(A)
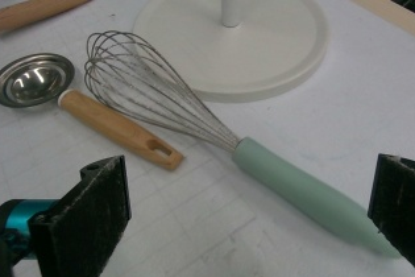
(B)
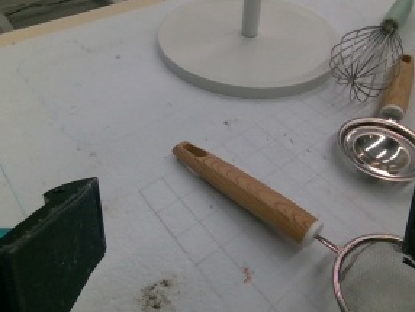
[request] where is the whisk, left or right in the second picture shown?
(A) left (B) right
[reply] (B) right
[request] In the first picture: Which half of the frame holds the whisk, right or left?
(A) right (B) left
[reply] (B) left
